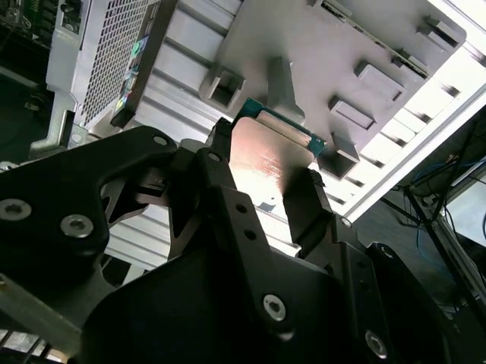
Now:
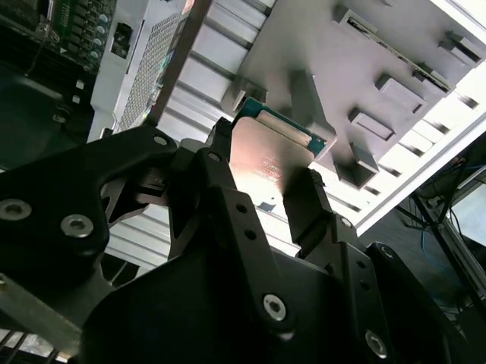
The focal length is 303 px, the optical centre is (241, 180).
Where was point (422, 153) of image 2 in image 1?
[405, 143]
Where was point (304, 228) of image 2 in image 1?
on the gripper
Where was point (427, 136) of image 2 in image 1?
[409, 126]
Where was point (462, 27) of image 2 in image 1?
[439, 11]
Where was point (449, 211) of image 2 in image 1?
[443, 209]
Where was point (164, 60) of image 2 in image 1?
[136, 45]
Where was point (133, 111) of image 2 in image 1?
[101, 95]
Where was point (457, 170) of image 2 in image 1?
[451, 167]
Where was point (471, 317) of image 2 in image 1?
[467, 316]
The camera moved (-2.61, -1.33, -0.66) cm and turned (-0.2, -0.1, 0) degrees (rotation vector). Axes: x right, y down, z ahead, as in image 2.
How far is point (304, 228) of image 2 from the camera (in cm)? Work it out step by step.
In image 1: it moves with the camera, so can't triangulate
Depth by eye ≈ 13.0 cm
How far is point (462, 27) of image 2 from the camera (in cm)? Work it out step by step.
In image 1: (439, 11)
Lens distortion: small
Without the rotation = (439, 11) rotated by (0.2, 0.1, 0) degrees = (440, 9)
Shift in x = 440 - 462 = -22 px
Pixels from centre = 440 - 241 = 199 px
Depth = (focal length * move right - pixels from centre * move ahead) / shift = (303 * (-2.61) - 199 * (-0.66)) / (-22) = (-790.83 - (-131.34)) / (-22) = -659.49 / (-22) = 30.0 cm
